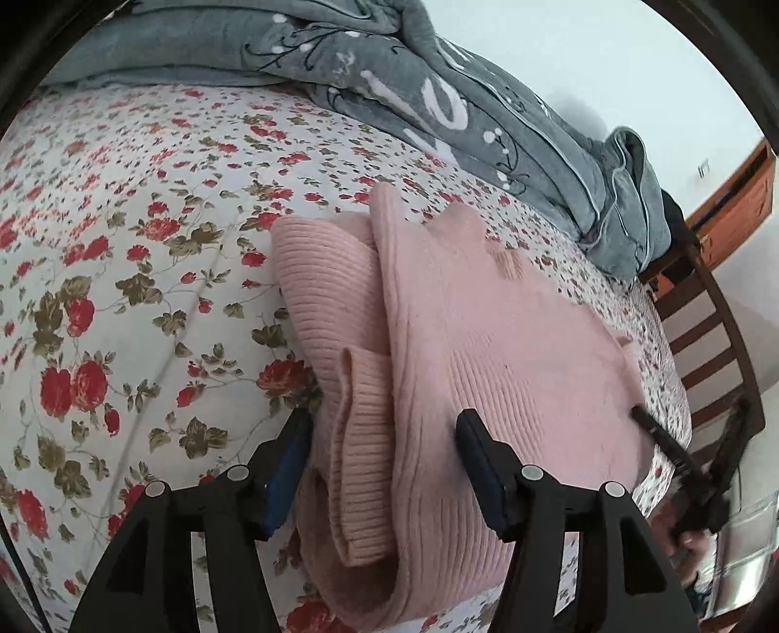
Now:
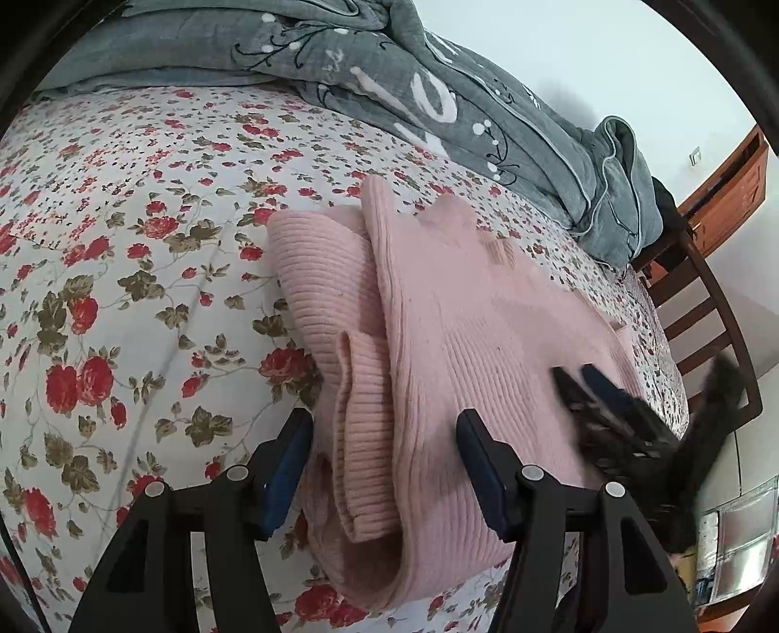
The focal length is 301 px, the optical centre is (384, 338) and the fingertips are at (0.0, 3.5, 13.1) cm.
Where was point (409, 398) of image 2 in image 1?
[412, 419]
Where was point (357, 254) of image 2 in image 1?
[362, 264]
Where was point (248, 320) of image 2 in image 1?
[247, 329]
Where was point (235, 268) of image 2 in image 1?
[236, 274]
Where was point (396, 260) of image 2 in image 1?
[402, 270]
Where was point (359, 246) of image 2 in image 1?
[364, 256]
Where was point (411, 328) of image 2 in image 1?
[416, 343]
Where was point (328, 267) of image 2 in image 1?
[332, 277]
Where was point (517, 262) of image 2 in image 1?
[525, 274]
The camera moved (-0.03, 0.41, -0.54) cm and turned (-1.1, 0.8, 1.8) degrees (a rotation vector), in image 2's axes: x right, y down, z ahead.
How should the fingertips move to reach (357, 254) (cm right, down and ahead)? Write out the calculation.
In image 1: (362, 264)
Lens distortion: small
Without the rotation = (362, 264) rotated by (1.1, -0.8, -1.8) degrees = (355, 259)
Parallax in y = 259 − 254 = 5 px, too small to triangulate
Depth ≈ 13.2 cm
Right of the camera = (x − centre x) × depth ÷ focal length = (357 − 384) × 13.2 ÷ 301 = -1.2 cm
Down from the camera = (y − centre y) × depth ÷ focal length = (254 − 338) × 13.2 ÷ 301 = -3.7 cm
Offset = (right, down, depth) − fingertips = (-1.2, -3.7, 13.2) − (0.0, 3.5, 13.1) = (-1.2, -7.2, 0.1) cm
Between the fingers? no
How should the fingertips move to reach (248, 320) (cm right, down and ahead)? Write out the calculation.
In image 1: (247, 329)
Lens distortion: small
Without the rotation = (247, 329) rotated by (1.1, -0.8, -1.8) degrees = (241, 328)
Parallax in y = 328 − 320 = 8 px, too small to triangulate
Depth ≈ 13.6 cm
Right of the camera ≈ -6.7 cm
Down from the camera ≈ -0.9 cm
Offset = (right, down, depth) − fingertips = (-6.7, -0.9, 13.6) − (0.0, 3.5, 13.1) = (-6.7, -4.4, 0.5) cm
Between the fingers? no
